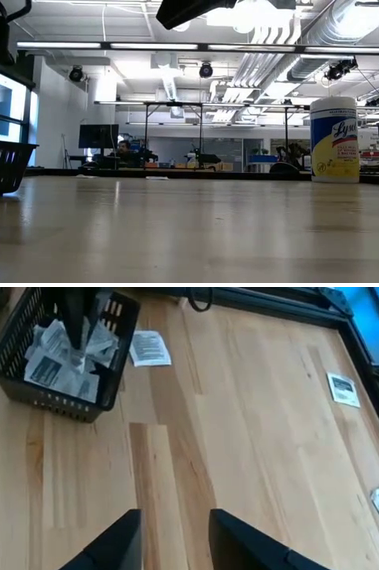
How far forward, along the gripper's axis, is the tray at (63, 356) from the tips of the jaws? [cm] 26.0 centimeters.
Do I correct left or right to get aligned with the tray at (63, 356)? Left.
Up or down in the image to point at the tray at (63, 356)? Up.
